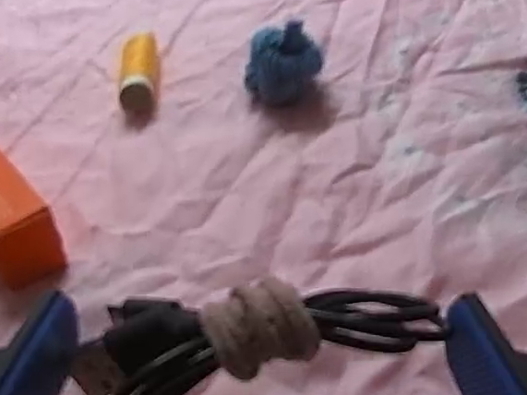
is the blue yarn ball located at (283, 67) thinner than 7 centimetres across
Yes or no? yes
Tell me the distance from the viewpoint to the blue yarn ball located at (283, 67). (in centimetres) 22.6 centimetres
